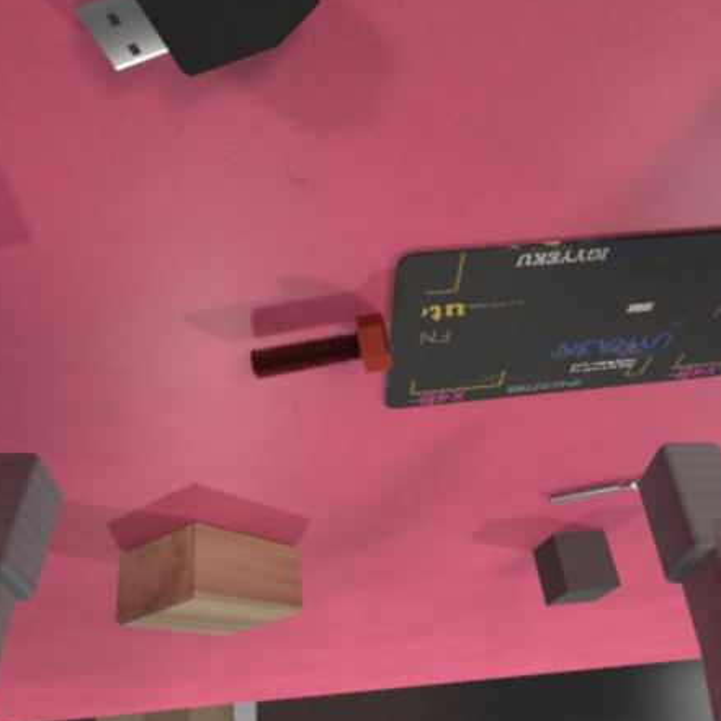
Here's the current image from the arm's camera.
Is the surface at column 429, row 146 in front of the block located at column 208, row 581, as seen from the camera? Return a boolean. true
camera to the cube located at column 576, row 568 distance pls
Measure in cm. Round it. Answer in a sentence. The depth of the cube located at column 576, row 568 is 26 cm.
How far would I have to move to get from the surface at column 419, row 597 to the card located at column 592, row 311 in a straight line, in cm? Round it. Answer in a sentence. Measured in 3D, the distance from the surface at column 419, row 597 to the card located at column 592, row 311 is 23 cm.
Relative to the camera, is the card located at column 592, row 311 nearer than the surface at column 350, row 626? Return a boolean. true
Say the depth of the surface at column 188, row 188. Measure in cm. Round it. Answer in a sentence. In camera coordinates, the surface at column 188, row 188 has a depth of 10 cm.
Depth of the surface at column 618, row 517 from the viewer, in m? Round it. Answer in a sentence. From the lens, the surface at column 618, row 517 is about 0.26 m away.
